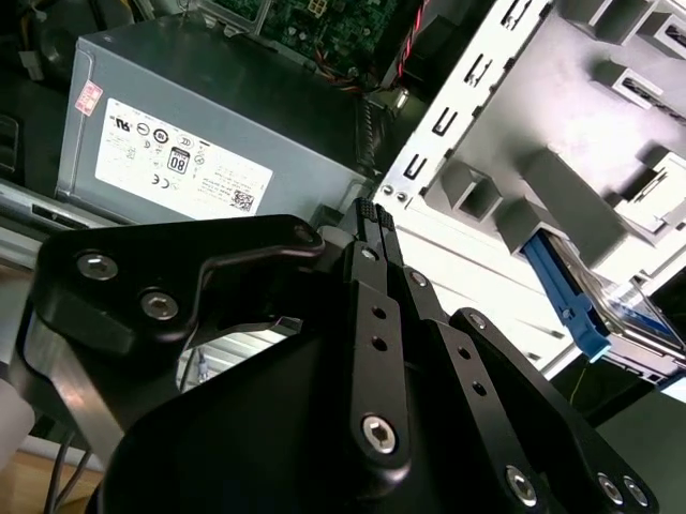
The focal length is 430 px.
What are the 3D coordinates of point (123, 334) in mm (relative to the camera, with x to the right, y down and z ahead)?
(-34, 12, 66)

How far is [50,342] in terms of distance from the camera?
7.0 centimetres

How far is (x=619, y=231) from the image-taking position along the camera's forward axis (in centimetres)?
23.5

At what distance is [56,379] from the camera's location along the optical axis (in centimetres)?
7.3

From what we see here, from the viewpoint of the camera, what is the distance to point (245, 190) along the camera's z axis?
20.7 cm

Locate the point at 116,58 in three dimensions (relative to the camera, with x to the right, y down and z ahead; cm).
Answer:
(-9.4, -8.2, 17.5)

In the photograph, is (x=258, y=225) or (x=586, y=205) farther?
(x=586, y=205)

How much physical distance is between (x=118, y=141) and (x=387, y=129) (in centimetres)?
16.2

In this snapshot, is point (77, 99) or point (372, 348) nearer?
point (372, 348)

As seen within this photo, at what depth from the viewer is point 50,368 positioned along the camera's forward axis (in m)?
0.07

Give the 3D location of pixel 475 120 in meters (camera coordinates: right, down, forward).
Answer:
(0.107, -0.108, 0.338)

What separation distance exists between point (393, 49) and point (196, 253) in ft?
0.62

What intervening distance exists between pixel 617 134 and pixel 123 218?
1.192ft

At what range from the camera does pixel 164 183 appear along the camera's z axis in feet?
0.68

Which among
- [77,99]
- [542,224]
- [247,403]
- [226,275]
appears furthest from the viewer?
[542,224]

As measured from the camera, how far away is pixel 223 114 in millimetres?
187

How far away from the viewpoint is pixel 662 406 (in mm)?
1640

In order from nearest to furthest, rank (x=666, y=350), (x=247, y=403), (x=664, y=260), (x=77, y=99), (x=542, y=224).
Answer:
(x=247, y=403) < (x=77, y=99) < (x=666, y=350) < (x=542, y=224) < (x=664, y=260)

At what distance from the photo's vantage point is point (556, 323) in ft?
1.51

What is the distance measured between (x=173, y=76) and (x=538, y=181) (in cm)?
27.8

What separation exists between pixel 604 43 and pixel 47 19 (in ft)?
1.31

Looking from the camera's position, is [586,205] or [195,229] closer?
[195,229]

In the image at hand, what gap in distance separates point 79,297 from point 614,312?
0.31 meters
